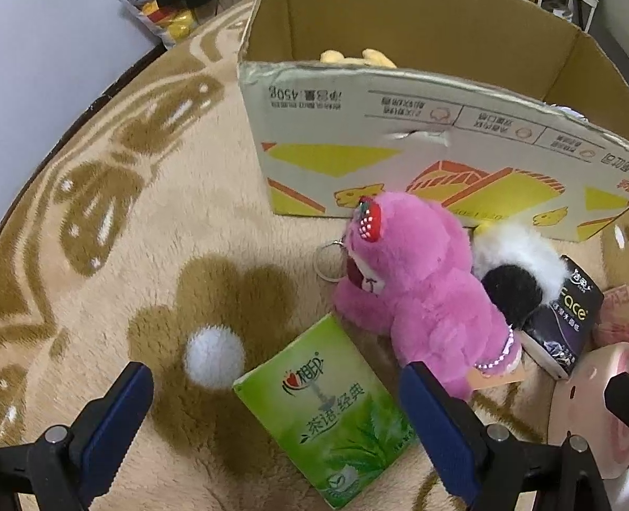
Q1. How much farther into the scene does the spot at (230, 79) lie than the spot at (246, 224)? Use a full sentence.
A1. The distance from the camera to the spot at (230, 79) exceeds that to the spot at (246, 224) by 62mm.

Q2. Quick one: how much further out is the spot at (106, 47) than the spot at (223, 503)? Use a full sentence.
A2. From the camera, the spot at (106, 47) is more distant than the spot at (223, 503) by 637mm.

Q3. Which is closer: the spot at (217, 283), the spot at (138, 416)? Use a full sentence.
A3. Of the spot at (217, 283) and the spot at (138, 416), the shallower in depth is the spot at (138, 416).

